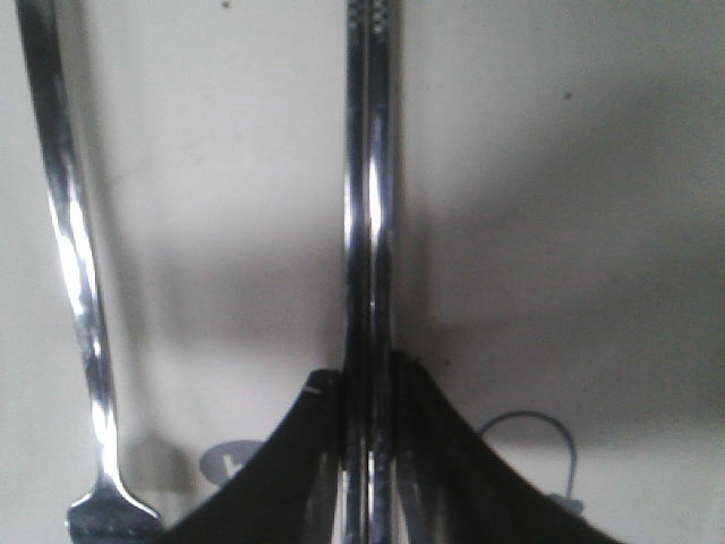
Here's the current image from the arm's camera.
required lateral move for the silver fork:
left
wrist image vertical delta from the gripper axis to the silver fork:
0.029 m down
